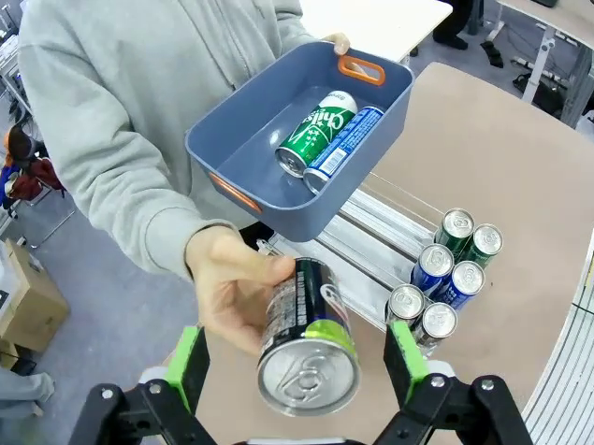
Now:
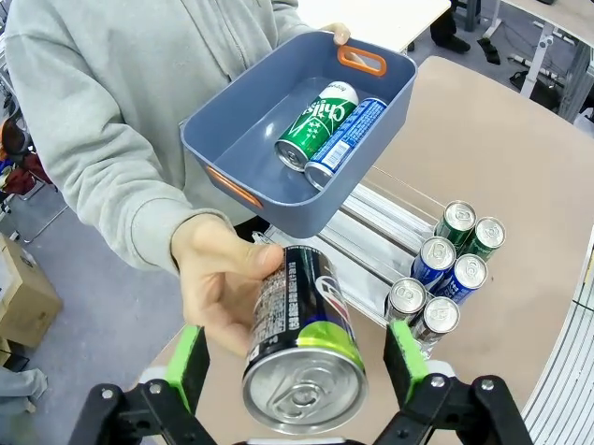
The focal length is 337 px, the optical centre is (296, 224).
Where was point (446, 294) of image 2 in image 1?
[445, 299]
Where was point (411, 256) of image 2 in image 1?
[411, 262]
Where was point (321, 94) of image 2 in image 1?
[320, 103]
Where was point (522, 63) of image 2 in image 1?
[525, 65]
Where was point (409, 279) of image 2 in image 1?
[408, 286]
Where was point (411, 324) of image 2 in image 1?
[410, 329]
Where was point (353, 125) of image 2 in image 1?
[350, 133]
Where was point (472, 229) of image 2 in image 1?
[470, 236]
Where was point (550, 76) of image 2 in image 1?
[553, 78]
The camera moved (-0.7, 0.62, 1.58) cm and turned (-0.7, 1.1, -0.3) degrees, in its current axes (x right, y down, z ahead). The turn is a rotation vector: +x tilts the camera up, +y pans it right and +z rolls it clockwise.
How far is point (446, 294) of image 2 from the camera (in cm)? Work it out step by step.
Same point in image 1: (445, 299)
Lens distortion: too large to triangulate
Estimated depth ≈ 47.9 cm
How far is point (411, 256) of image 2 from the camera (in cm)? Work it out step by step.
Same point in image 1: (411, 262)
Lens distortion: small
With the camera's turn undone = (411, 262) rotated by (0.7, -1.1, 0.3) degrees = (403, 258)
Shift in x = 403 − 411 = -8 px, too small to triangulate
Estimated depth ≈ 59.2 cm
